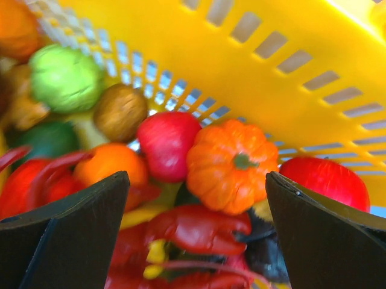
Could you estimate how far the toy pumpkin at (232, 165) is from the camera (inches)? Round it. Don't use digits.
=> Seven inches
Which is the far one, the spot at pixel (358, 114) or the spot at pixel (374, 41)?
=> The spot at pixel (358, 114)
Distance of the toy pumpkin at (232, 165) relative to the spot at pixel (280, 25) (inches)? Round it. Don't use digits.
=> Four inches
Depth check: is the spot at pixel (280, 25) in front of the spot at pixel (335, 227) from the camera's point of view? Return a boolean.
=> False
